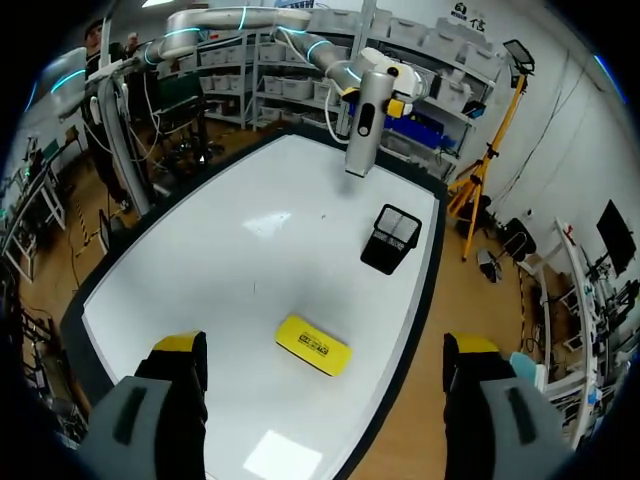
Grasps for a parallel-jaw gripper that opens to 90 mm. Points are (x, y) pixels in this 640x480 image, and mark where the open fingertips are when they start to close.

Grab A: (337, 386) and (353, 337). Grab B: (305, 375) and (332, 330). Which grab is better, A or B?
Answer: B

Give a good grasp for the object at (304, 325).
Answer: [[299, 366], [324, 329]]

